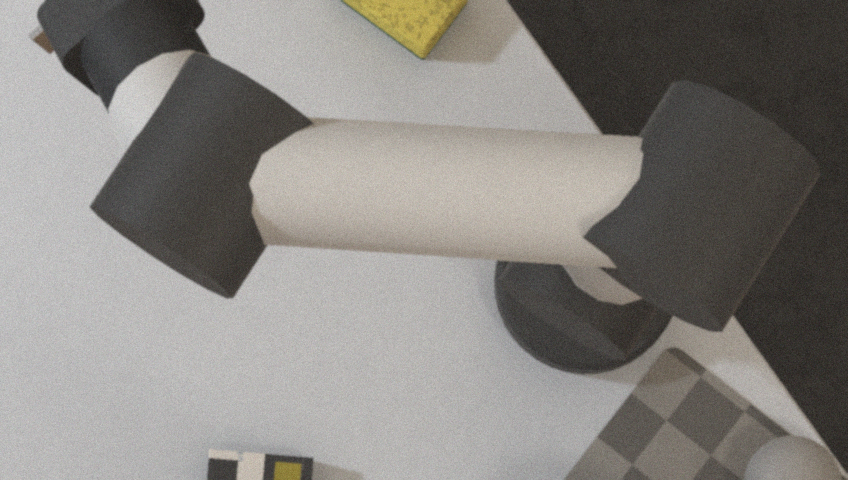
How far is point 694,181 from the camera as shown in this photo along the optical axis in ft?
5.674

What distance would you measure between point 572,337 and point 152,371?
311 millimetres

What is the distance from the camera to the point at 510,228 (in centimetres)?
175.8

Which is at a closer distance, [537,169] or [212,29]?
[537,169]

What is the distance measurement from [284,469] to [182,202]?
0.442 m

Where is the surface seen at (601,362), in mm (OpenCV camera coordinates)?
(125, 86, 2177)

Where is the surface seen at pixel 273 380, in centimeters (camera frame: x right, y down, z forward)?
(-10.7, 10.0, 220.2)

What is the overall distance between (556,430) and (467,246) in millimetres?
456

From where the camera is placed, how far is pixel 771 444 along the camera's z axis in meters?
2.158

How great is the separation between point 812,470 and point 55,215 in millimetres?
565

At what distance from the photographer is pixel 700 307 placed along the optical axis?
1739mm

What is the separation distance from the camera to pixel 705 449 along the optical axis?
220.3cm

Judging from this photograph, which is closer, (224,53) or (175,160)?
(175,160)

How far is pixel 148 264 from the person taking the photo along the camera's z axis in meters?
2.211

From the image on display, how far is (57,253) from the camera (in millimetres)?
2210

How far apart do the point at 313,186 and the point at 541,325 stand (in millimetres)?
445

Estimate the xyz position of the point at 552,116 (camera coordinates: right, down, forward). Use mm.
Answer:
(93, -89, 2238)

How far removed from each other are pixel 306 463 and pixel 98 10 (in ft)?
1.399

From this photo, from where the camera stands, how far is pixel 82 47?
6.159 feet

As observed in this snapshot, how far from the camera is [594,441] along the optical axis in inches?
86.66

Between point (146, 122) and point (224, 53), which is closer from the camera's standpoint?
point (146, 122)
